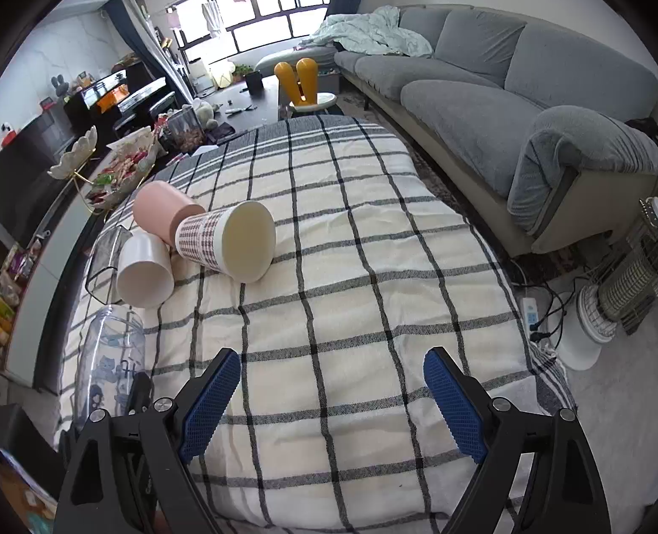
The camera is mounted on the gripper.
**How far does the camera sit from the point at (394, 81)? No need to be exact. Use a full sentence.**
Relative to the camera, the point at (394, 81) sits at a depth of 92 cm.

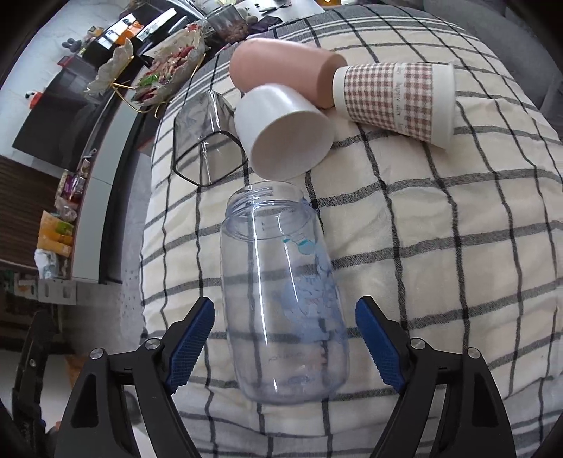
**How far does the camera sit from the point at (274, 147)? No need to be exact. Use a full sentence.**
Relative to the camera, the point at (274, 147) sits at a depth of 14 cm.

